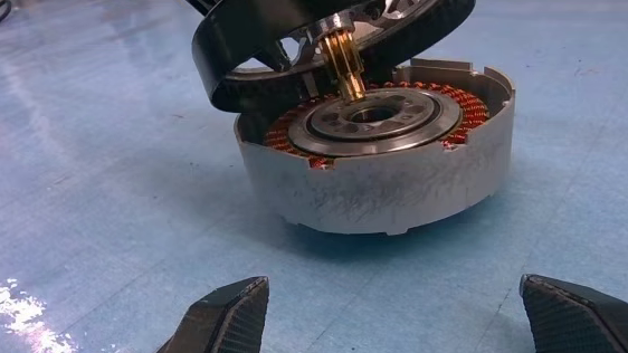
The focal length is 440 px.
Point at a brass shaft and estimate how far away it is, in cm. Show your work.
Position in the image: (340, 50)
Edges: (334, 33), (356, 99)
Span in pixels = sqrt((356 - 334)**2 + (99 - 33)**2) = 70 px
Actual span ~ 2.4 cm
Distance from the camera = focal length * actual span / span in pixels = 440 * 2.4 / 70 = 15.1 cm
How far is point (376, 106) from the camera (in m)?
0.152
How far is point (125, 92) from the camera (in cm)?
32.2
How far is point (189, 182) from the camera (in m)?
0.200
